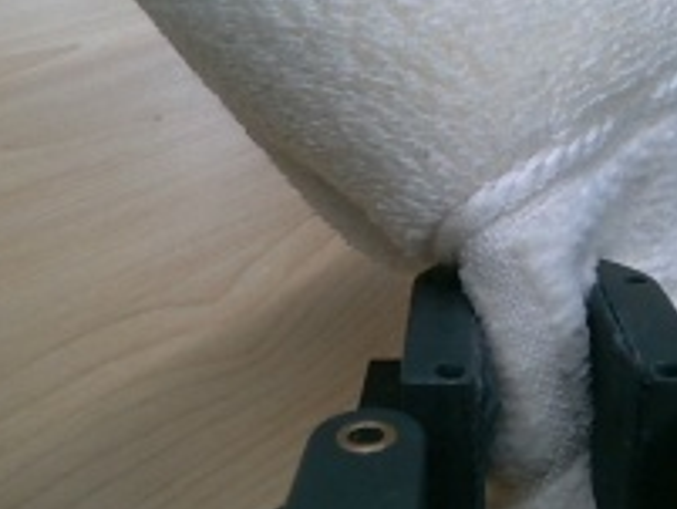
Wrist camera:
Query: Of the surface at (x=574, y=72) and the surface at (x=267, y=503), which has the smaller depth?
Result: Looks like the surface at (x=574, y=72).
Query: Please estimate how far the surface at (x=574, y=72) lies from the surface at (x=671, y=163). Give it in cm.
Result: 2.2 centimetres
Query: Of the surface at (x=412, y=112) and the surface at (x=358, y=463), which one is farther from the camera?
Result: The more distant is the surface at (x=412, y=112).
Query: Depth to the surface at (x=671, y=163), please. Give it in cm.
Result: Its depth is about 10.1 centimetres.
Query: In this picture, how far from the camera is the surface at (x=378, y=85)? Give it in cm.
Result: Roughly 8.8 centimetres.
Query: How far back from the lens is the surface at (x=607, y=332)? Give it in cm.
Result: The depth is 8.2 centimetres.
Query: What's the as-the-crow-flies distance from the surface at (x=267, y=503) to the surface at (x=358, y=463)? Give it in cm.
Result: My estimate is 15.8 centimetres.
